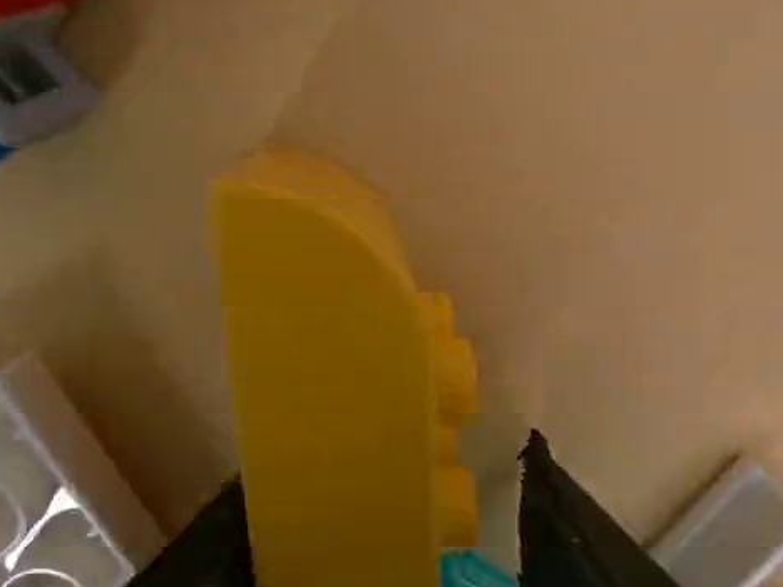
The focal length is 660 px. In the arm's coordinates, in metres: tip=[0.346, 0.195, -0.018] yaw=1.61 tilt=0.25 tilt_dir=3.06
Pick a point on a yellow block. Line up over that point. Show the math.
Yellow block: pixel (322, 402)
Where the gripper would land: (399, 495)
Error right in the picture ≈ -0.008 m
Error up in the picture ≈ 0.025 m
Picture right, in the arm's axes = (cos(yaw), sin(yaw)) = (cos(1.61), sin(1.61)) = (-0.039, 0.999)
Picture up, in the arm's axes = (-sin(yaw), cos(yaw)) = (-0.999, -0.039)
Move = error right × picture right + error up × picture up = -0.008 × (-0.039, 0.999) + 0.025 × (-0.999, -0.039) = (-0.025, -0.009) m
New position = tip + move = (0.346, 0.195) + (-0.025, -0.009) = (0.321, 0.186) m
Length of the move = √((-0.025)² + (-0.009)²) = 0.027 m
Lined up already (within 0.02 m)? 0.027 ≥ 0.02, so no
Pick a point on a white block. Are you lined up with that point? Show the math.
White block: pixel (91, 455)
Where the gripper would land: (399, 495)
Error right in the picture ≈ -0.043 m
Error up in the picture ≈ 0.008 m
Picture right, in the arm's axes = (cos(yaw), sin(yaw)) = (cos(1.61), sin(1.61)) = (-0.039, 0.999)
Picture up, in the arm's axes = (-sin(yaw), cos(yaw)) = (-0.999, -0.039)
Move = error right × picture right + error up × picture up = -0.043 × (-0.039, 0.999) + 0.008 × (-0.999, -0.039) = (-0.006, -0.043) m
New position = tip + move = (0.346, 0.195) + (-0.006, -0.043) = (0.340, 0.152) m
Length of the move = √((-0.006)² + (-0.043)²) = 0.043 m
Lined up (within 0.02 m)? 0.043 ≥ 0.02, so no
